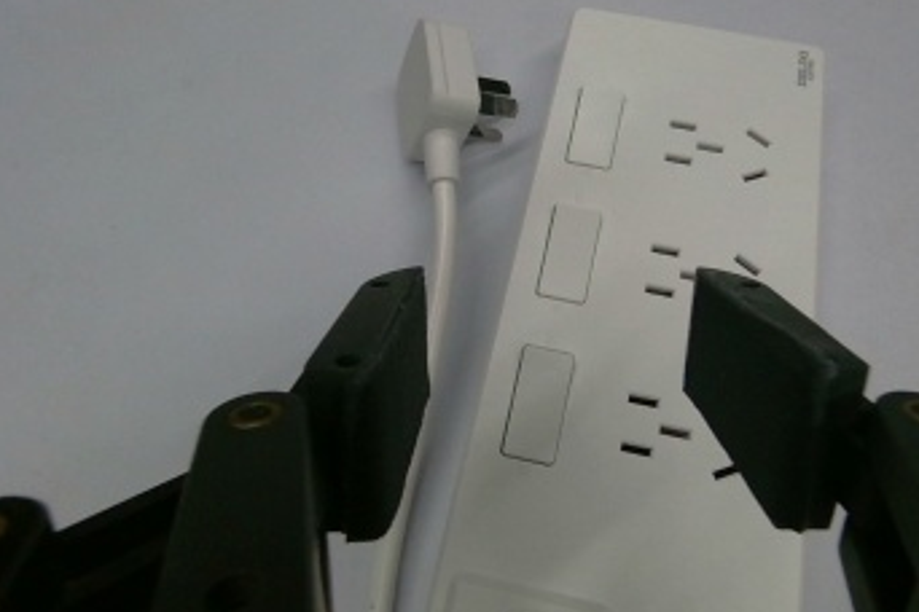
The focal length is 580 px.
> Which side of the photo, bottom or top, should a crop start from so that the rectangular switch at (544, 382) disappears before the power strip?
top
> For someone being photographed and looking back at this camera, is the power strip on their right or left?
left
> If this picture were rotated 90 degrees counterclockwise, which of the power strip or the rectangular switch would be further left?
the rectangular switch
